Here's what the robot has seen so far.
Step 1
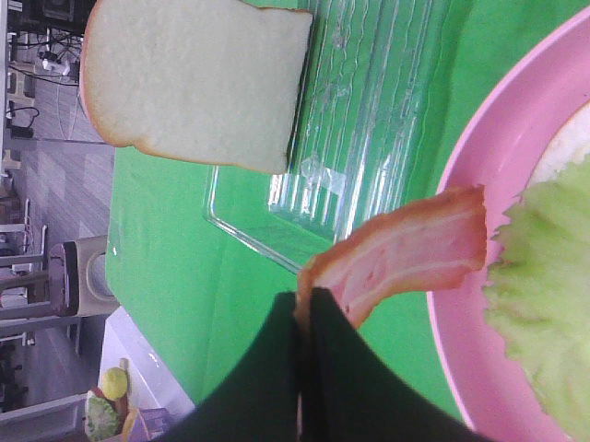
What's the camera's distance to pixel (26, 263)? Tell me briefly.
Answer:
About 350.9 cm from the camera.
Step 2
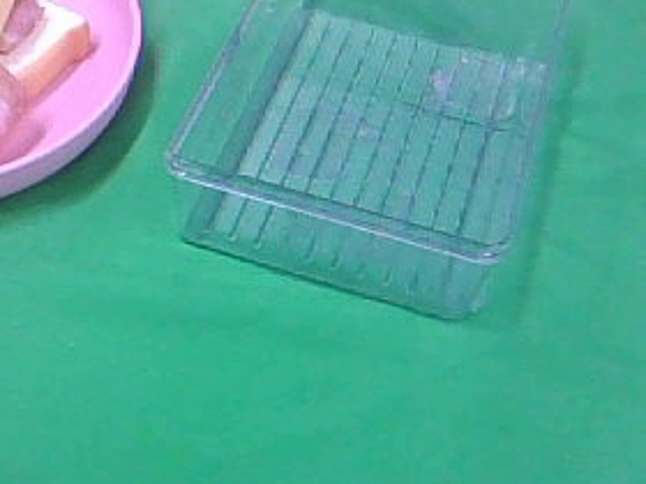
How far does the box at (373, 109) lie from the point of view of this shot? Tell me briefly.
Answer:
Looks like 53.9 cm.
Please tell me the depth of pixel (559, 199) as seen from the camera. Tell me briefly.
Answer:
Maybe 51.5 cm.
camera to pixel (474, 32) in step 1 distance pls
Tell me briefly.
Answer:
Depth: 21.9 cm.
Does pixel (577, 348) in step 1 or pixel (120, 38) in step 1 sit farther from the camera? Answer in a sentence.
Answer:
That would be pixel (120, 38) in step 1.
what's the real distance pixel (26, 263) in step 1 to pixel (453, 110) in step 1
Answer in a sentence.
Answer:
I'd say 392.7 cm.
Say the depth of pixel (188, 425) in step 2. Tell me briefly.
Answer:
Close to 40.9 cm.
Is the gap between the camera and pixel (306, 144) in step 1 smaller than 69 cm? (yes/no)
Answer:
Yes
